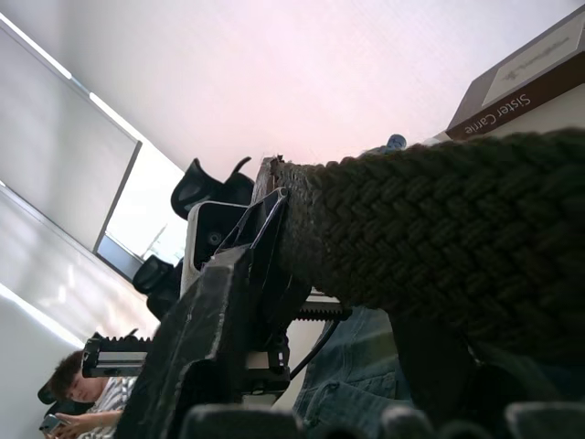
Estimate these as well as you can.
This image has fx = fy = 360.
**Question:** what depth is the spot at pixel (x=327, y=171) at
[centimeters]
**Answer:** About 8.1 cm.

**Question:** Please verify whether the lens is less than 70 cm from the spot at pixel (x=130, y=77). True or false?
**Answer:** False.

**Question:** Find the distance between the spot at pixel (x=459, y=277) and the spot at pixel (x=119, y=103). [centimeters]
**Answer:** It's about 152.6 cm.

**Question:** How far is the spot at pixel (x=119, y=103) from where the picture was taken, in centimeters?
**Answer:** That's 135.1 cm.

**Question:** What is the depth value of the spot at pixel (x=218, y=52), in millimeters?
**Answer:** 1063 mm or so.

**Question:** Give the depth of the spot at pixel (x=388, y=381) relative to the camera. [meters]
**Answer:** Roughly 0.324 m.

